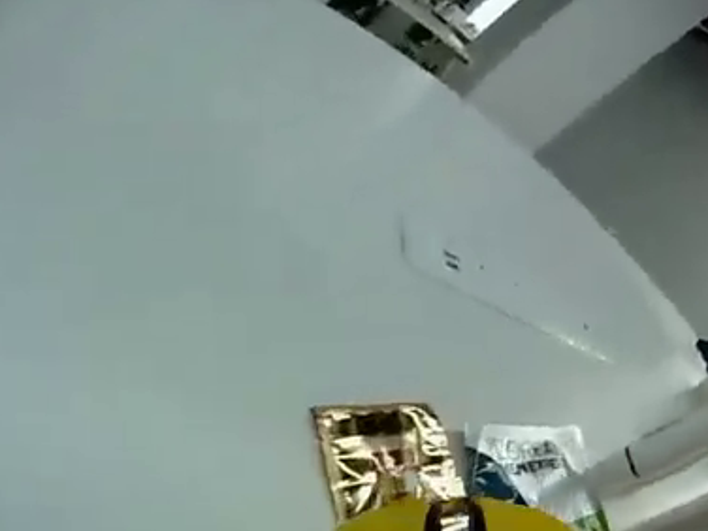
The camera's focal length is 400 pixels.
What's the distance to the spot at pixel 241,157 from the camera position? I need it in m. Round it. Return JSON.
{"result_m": 0.17}
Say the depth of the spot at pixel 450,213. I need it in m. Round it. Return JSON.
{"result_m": 0.26}
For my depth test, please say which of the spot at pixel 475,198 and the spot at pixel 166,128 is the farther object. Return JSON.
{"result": "spot at pixel 475,198"}
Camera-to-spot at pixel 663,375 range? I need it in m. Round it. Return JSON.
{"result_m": 0.36}
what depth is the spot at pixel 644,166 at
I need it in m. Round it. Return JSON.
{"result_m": 2.11}
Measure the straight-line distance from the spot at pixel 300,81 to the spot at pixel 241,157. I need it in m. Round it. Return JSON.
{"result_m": 0.12}
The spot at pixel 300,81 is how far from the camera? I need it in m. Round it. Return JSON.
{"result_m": 0.26}
